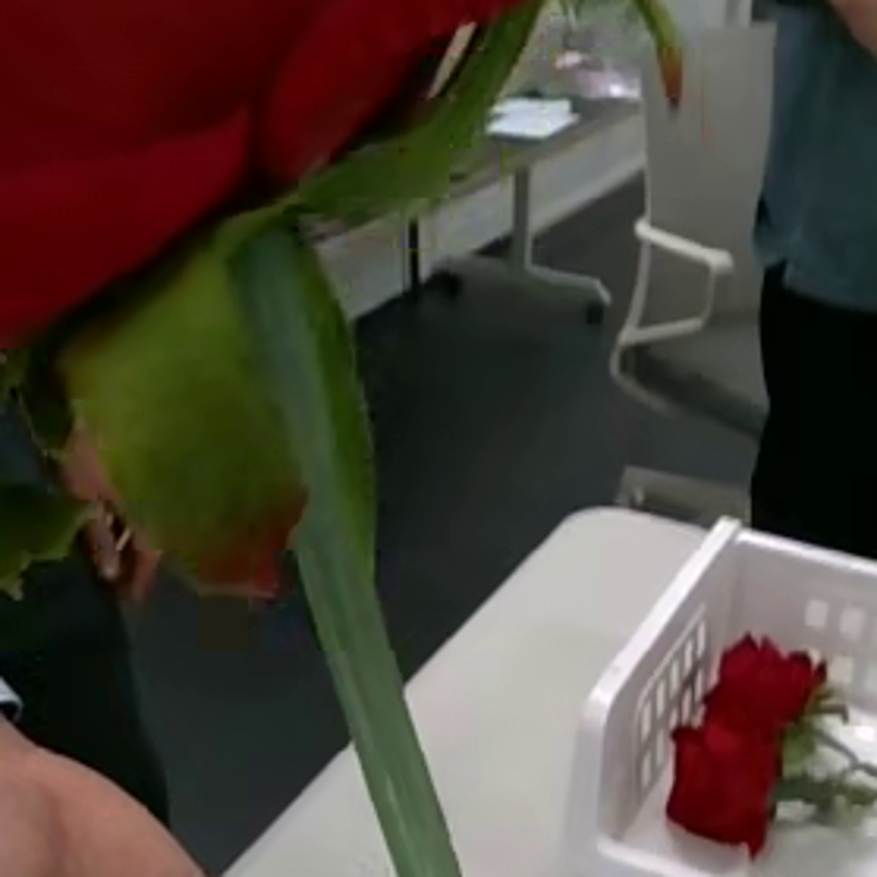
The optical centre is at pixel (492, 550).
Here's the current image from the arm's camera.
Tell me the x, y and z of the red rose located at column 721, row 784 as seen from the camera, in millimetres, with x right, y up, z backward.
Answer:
(134, -137, -725)
